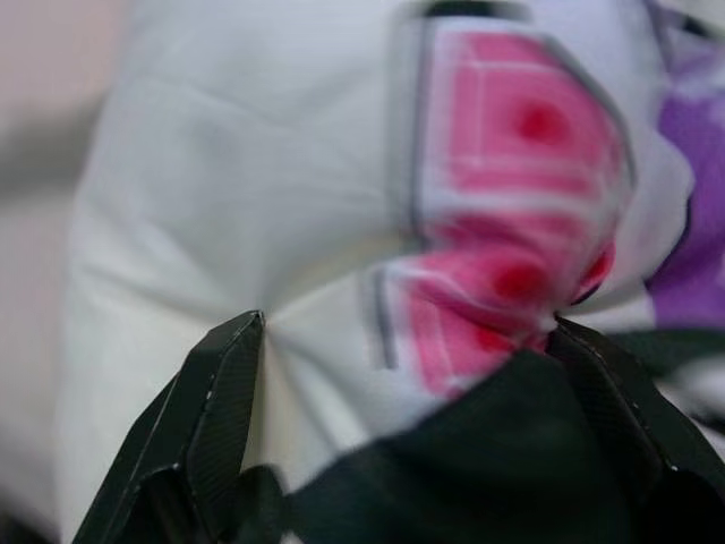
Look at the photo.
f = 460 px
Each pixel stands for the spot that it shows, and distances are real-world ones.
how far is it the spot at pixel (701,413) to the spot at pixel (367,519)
69 mm
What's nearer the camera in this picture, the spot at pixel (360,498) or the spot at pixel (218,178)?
The spot at pixel (360,498)
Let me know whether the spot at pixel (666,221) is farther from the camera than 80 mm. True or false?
True
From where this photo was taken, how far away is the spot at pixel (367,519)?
77 mm
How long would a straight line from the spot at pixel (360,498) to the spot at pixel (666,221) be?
86 mm
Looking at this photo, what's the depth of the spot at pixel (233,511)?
84 mm
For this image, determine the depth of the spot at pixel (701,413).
91 mm
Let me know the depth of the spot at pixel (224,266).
110 mm
